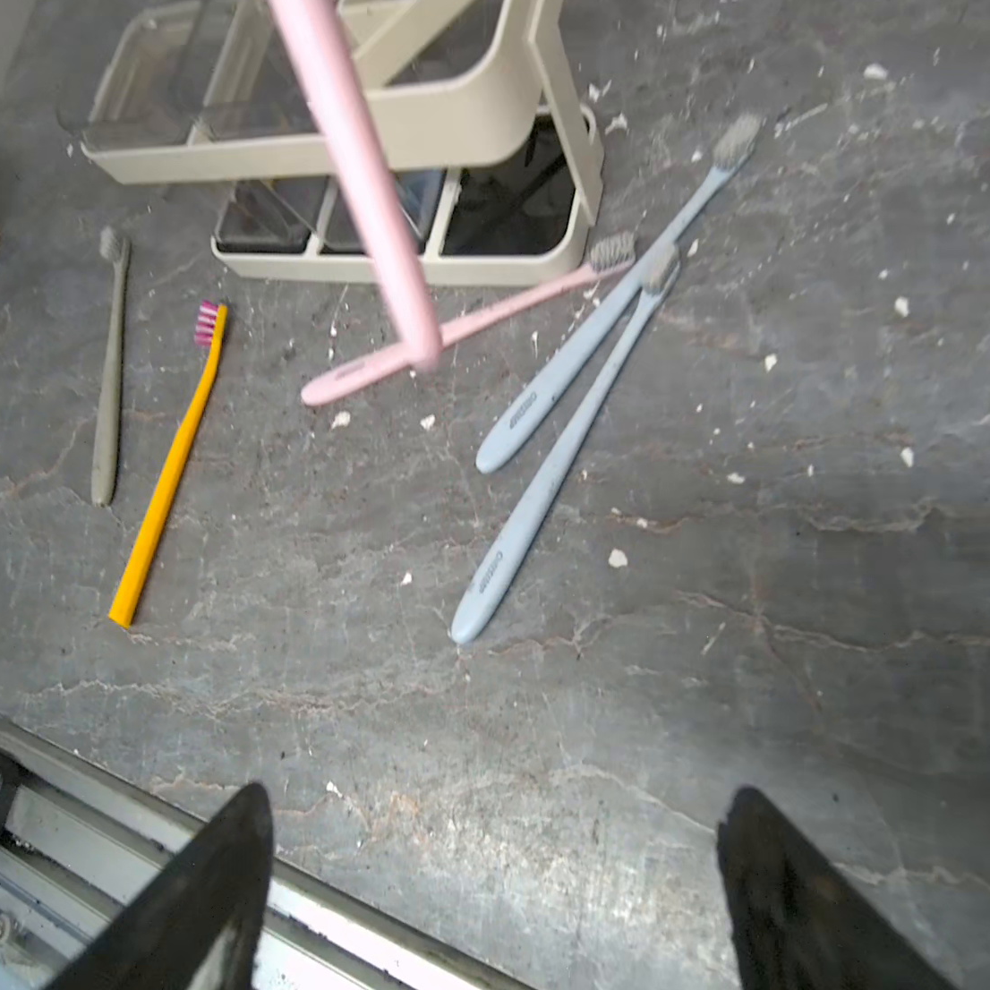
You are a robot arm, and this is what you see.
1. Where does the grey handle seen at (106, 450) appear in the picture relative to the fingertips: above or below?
Above.
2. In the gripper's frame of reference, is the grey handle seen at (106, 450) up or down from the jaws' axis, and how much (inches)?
2.6 in down.
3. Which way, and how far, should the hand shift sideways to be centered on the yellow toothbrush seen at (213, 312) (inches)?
6.8 in left.
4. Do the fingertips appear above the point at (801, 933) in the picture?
Yes.
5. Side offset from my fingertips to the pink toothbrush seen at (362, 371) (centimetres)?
7.7 cm left.
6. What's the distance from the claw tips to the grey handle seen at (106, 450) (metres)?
About 0.366 m.
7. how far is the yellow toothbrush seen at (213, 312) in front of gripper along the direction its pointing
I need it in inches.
About 11.2 in.
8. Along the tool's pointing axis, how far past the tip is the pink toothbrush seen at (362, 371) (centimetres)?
About 23.4 cm.
